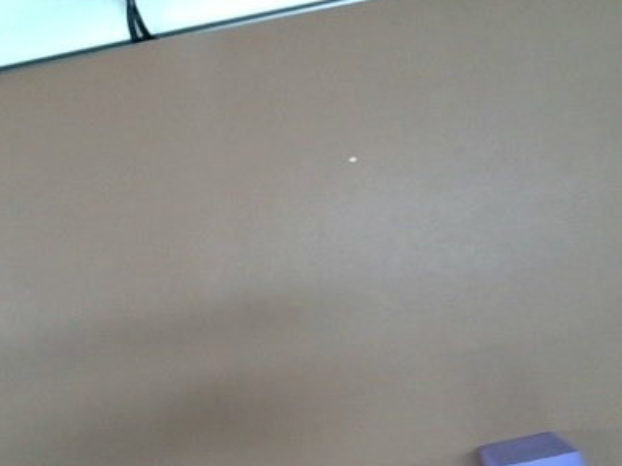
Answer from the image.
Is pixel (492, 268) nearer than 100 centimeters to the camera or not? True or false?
true
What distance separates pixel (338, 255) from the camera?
I'd estimate 52.5 centimeters.
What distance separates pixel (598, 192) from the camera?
Pixel (598, 192) sits about 52.6 centimeters away.
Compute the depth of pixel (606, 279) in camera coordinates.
52.1 centimeters, roughly.
